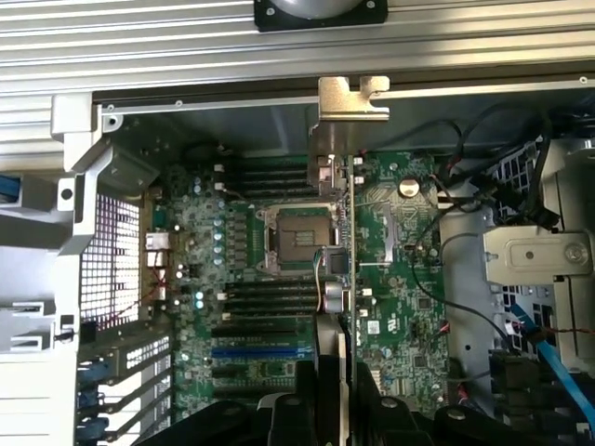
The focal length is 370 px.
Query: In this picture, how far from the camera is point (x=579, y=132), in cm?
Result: 29.6
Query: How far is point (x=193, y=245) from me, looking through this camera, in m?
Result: 0.397
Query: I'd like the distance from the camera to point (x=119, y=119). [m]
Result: 0.259
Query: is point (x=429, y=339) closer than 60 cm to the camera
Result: yes
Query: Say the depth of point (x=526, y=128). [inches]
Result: 12.8
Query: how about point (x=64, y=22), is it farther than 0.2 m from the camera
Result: yes
